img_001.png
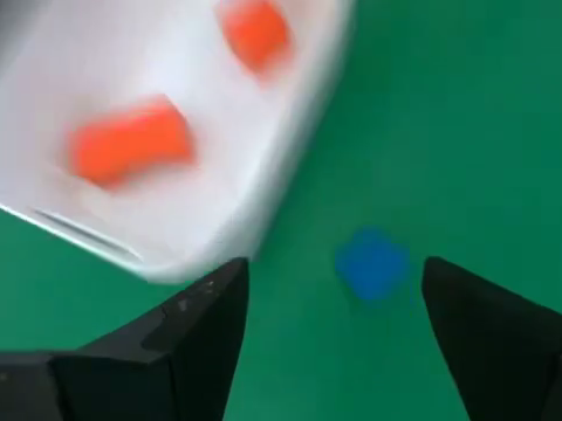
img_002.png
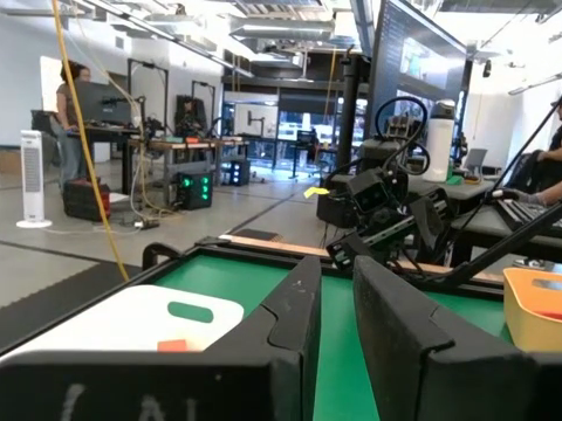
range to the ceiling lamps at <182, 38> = 519.6 cm.
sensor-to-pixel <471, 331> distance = 6.2 cm.
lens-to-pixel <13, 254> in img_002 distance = 289.4 cm.
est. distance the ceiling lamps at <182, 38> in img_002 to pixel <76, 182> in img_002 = 257.5 cm.
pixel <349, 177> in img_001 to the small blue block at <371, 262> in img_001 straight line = 5.4 cm.
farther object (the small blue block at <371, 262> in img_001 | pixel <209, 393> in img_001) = The small blue block at <371, 262> in img_001.
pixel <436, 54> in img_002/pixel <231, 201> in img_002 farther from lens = Pixel <231, 201> in img_002.
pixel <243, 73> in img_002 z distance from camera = 530.4 cm.
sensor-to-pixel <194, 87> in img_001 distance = 26.2 cm.
